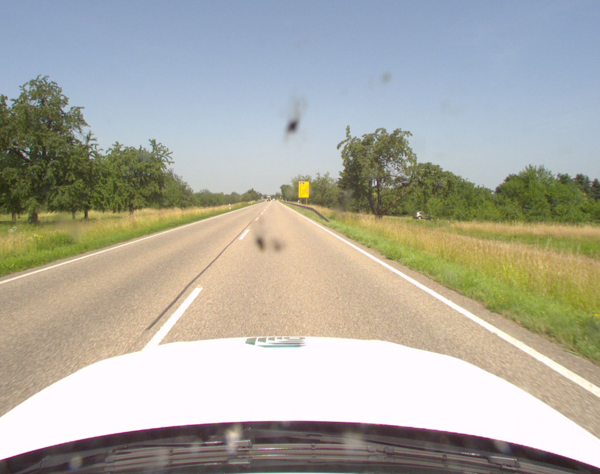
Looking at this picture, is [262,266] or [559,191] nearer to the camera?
[262,266]

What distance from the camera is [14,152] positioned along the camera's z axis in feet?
82.6

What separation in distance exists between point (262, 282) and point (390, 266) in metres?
3.07

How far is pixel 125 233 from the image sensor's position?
50.3 feet

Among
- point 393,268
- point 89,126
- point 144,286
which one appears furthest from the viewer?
point 89,126

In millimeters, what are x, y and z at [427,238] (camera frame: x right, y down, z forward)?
(4167, 18, 12659)

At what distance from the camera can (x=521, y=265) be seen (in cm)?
850

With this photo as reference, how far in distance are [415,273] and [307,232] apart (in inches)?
359

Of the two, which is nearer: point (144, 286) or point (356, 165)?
point (144, 286)

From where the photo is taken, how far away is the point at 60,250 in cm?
1014

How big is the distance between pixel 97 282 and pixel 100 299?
120 centimetres

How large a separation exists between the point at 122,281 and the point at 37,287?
137 centimetres

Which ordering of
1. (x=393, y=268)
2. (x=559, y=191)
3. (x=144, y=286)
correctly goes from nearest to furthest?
(x=144, y=286) → (x=393, y=268) → (x=559, y=191)

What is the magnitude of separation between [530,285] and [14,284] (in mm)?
9632

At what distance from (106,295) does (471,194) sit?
77150mm

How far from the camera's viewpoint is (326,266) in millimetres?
8334

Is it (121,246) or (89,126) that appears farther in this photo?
(89,126)

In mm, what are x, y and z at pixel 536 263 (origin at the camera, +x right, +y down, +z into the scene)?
(4982, 510, 8384)

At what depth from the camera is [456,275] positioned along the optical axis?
21.7ft

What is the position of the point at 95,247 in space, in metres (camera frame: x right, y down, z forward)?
(-6.37, 0.32, 11.03)

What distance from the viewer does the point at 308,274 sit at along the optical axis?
7.46m

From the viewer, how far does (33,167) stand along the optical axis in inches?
963

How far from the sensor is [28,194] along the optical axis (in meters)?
25.7
